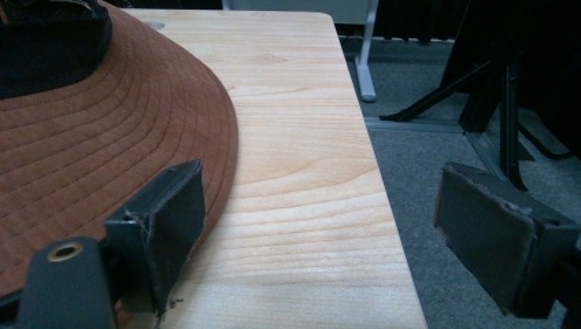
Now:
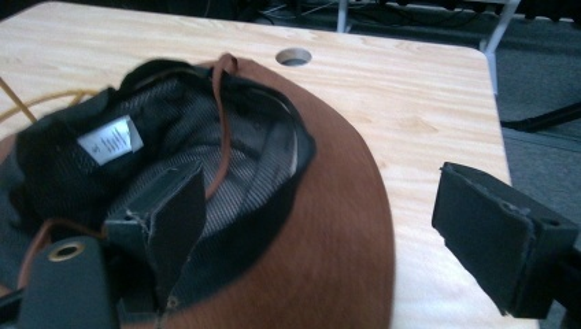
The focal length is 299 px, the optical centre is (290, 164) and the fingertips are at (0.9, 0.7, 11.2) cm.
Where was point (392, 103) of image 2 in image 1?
[244, 47]
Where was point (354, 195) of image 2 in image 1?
[191, 104]
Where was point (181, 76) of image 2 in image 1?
out of view
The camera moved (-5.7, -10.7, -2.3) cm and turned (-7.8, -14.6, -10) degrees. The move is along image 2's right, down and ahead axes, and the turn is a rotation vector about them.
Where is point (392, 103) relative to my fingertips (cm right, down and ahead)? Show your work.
Same point in image 1: (244, 47)
Lens distortion: small
Corrected for the turn = (244, 47) rotated by (7.8, 14.6, 10) degrees = (346, -3)
Parallax in y = -3 - 103 = -106 px
Pixels from centre = -3 - 164 = -167 px
Depth = (focal length * move down - pixels from centre * move ahead) / parallax = (299 * (-10.7) - (-167) * (-2.3)) / (-106) = (-3199.3 - 384.1) / (-106) = -3583.4 / (-106) = 33.8 cm
Right of the camera ≈ 11.7 cm
Down from the camera ≈ -6.9 cm
Offset = (right, down, depth) - fingertips = (11.7, -6.9, 33.8) - (0.9, 0.7, 11.2) = (10.8, -7.6, 22.6) cm
Between the fingers? no
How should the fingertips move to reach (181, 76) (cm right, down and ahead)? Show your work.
Same point in image 1: out of view, so can't triangulate
Depth ≈ 25.3 cm
Right of the camera = (x - centre x) * depth / focal length = (181 - 290) * 25.3 / 299 = -9.2 cm
Down from the camera = (y - centre y) * depth / focal length = (76 - 164) * 25.3 / 299 = -7.4 cm
Offset = (right, down, depth) - fingertips = (-9.2, -7.4, 25.3) - (0.9, 0.7, 11.2) = (-10.1, -8.1, 14.1) cm
Between the fingers? no
